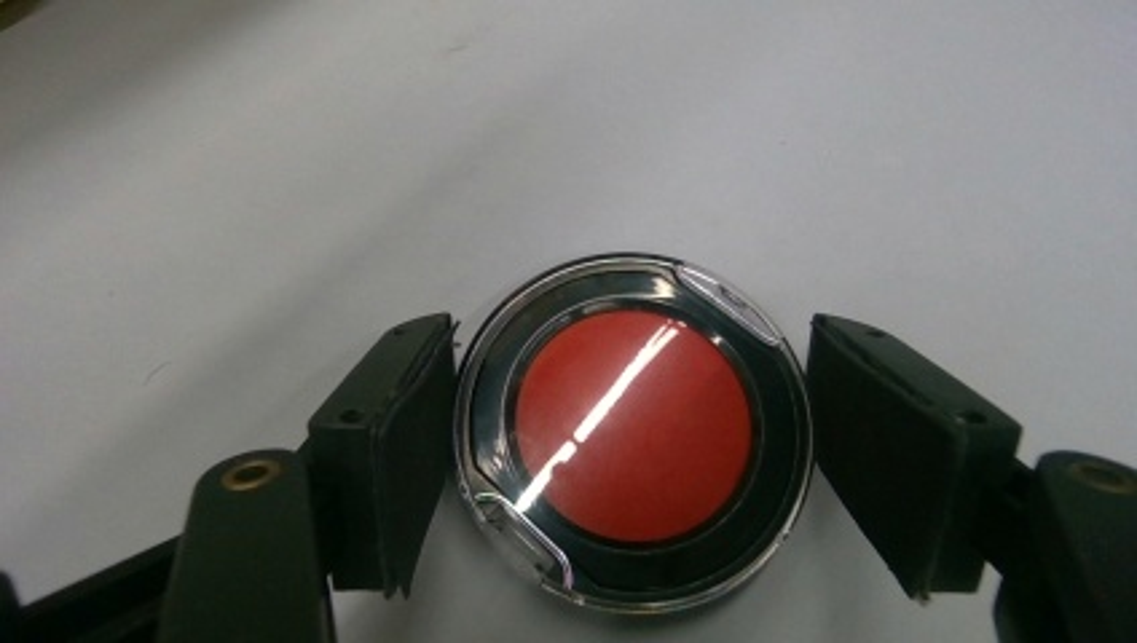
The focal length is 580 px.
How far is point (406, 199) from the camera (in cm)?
12.7
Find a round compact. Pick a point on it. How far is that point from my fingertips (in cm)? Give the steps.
Where the fingertips would meet: at (618, 360), depth ≈ 11.4 cm
Round compact: at (634, 443), depth ≈ 8.4 cm
Forward = object depth - fingertip depth = 8.4 - 11.4 = -3.0 cm
Right of the fingertips ≈ 0.0 cm
Down from the fingertips ≈ 1.0 cm
Total distance = √(forward² + right² + down²) = √((-3.0)² + 0.0² + 1.0²) = 3.2 cm
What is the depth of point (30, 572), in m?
0.097
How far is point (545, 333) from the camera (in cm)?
9.1
